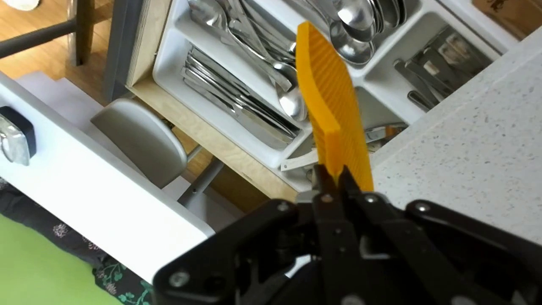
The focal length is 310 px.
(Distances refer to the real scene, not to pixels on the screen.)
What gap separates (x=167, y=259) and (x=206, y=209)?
0.61 m

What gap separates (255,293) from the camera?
106 millimetres

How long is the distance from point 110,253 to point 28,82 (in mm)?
1250

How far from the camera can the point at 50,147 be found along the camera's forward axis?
103.6 centimetres

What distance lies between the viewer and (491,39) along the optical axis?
0.33m

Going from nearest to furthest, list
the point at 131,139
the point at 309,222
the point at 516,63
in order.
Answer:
1. the point at 309,222
2. the point at 516,63
3. the point at 131,139

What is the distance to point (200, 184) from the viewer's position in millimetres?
1522

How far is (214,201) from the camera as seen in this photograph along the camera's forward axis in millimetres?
1857

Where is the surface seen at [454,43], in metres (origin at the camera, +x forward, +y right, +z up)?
(0.361, 0.210, 0.128)

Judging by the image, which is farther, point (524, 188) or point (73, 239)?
point (73, 239)

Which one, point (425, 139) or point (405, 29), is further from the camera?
point (405, 29)

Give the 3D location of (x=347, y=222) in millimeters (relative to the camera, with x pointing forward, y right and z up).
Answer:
(103, 24, -23)

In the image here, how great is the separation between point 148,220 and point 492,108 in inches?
41.31

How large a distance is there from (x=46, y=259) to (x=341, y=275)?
7.227ft

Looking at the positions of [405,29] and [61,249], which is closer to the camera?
[405,29]

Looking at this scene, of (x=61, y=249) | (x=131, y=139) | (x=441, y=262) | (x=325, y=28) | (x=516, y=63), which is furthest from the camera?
(x=61, y=249)

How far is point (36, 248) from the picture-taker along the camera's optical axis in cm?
175.8

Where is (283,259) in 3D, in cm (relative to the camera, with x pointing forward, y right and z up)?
(12.3, 0.4, -4.2)

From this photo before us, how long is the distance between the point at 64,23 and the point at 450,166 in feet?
6.87

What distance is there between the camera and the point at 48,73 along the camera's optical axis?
6.734 feet

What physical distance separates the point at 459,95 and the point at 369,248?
0.740 ft

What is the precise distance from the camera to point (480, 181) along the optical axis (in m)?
0.30

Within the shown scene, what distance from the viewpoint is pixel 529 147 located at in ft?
0.87
